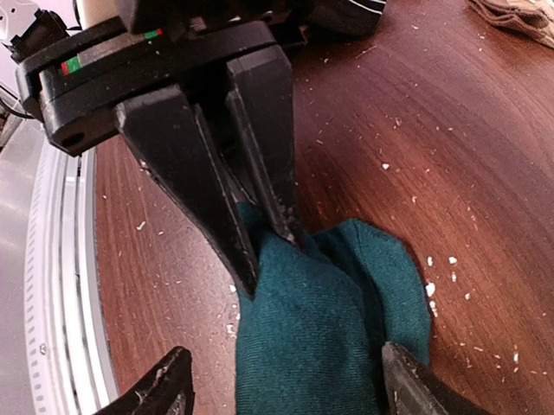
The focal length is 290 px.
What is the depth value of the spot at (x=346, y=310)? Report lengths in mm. Approx. 87mm
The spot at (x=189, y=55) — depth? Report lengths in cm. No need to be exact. Approx. 7cm
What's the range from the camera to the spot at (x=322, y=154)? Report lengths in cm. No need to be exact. Approx. 15cm
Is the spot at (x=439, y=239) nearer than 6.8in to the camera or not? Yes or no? Yes
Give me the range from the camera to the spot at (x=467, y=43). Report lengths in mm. Approx. 143mm
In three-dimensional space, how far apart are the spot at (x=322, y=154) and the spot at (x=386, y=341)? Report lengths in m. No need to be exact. Approx. 0.10m
